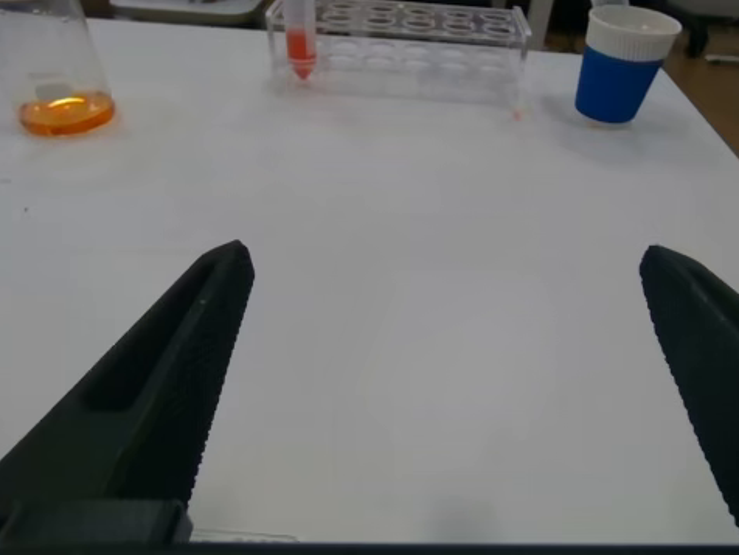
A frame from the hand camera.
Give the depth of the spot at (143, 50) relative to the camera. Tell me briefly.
It's roughly 58.4 centimetres from the lens.
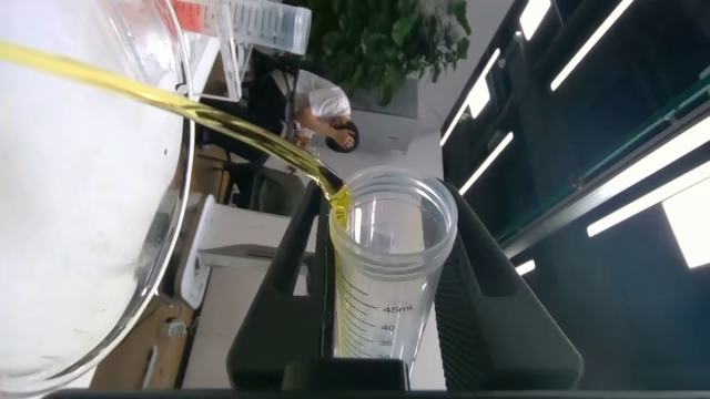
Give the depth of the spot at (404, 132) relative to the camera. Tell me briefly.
It's roughly 357.4 centimetres from the lens.
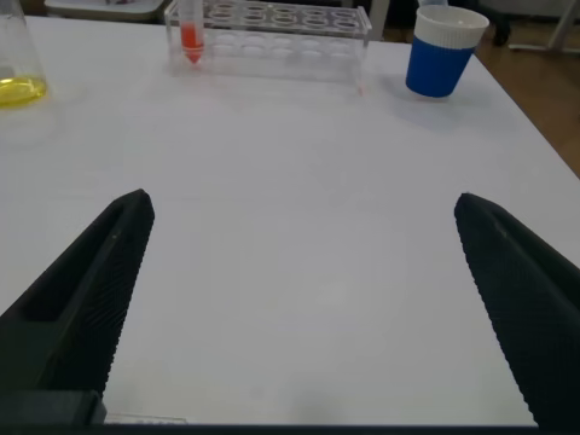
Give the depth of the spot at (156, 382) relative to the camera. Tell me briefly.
It's roughly 21.9 centimetres from the lens.
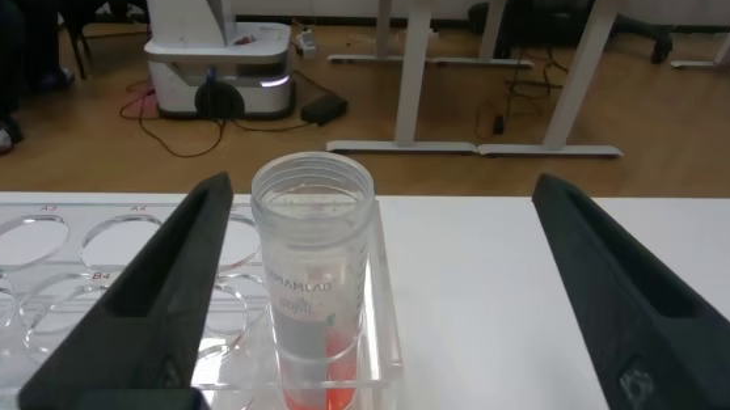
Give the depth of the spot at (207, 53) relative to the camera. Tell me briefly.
It's roughly 162.9 centimetres from the lens.
